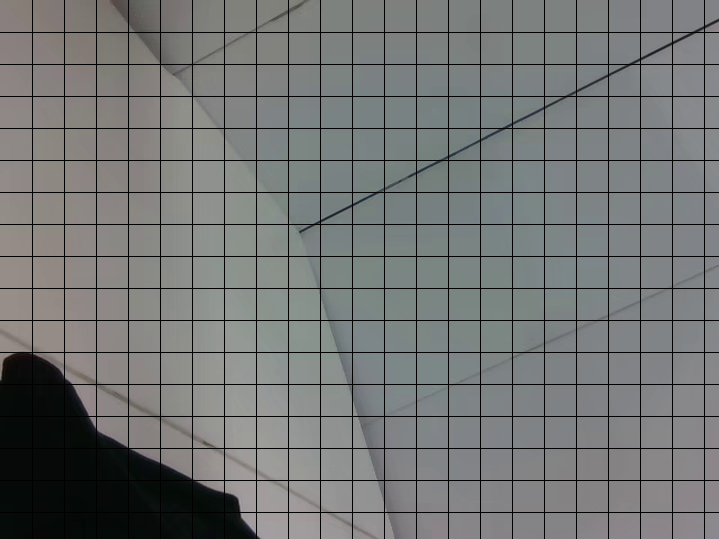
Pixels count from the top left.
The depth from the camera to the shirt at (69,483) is 353 mm.
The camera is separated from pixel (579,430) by 883 mm.
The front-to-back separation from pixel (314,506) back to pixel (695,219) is 293 mm.
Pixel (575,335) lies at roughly 950 mm from the camera.
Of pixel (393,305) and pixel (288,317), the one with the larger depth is pixel (393,305).
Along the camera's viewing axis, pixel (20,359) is 368 mm out.
